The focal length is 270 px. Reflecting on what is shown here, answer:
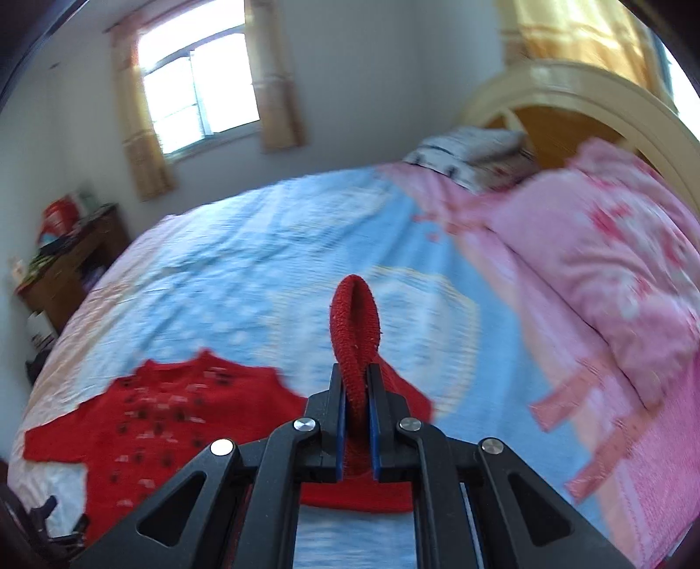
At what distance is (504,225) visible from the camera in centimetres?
53.1

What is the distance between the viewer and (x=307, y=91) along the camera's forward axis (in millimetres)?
1519

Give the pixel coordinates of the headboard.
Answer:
(591, 100)

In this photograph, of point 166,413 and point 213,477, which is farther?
point 166,413

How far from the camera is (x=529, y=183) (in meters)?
0.516

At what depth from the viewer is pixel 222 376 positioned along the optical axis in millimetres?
358

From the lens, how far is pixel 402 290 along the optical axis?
0.463m

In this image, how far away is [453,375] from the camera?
1.057ft

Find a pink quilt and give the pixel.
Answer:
(613, 272)

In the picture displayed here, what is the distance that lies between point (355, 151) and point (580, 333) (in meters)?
1.984

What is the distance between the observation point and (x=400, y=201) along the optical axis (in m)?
0.780

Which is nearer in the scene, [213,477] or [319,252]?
[213,477]

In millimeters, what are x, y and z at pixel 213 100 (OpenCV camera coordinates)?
(-1114, -1606, 1486)

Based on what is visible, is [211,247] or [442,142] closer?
[211,247]

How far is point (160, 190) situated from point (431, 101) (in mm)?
2248

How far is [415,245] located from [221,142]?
1950 millimetres

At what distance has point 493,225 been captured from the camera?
0.568 meters

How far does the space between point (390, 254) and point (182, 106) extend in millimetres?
2289

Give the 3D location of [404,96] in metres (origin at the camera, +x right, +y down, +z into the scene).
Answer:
(0.395, -1.584, 1.609)
